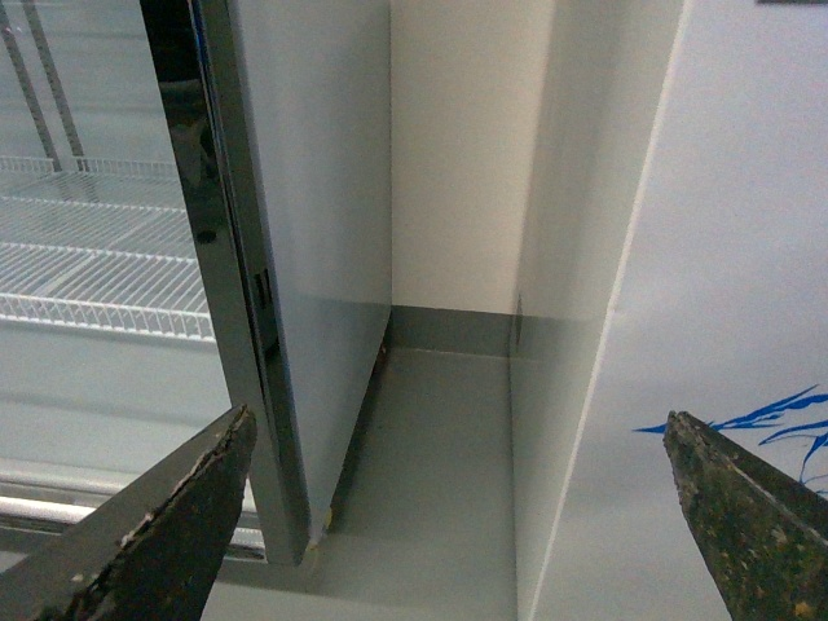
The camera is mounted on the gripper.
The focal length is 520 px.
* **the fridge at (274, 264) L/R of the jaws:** left
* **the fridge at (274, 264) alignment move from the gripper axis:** 0.11 metres to the left, 0.09 metres down
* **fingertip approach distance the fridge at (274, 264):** 0.27 metres
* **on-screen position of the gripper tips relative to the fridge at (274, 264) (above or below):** below
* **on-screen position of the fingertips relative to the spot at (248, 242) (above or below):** below
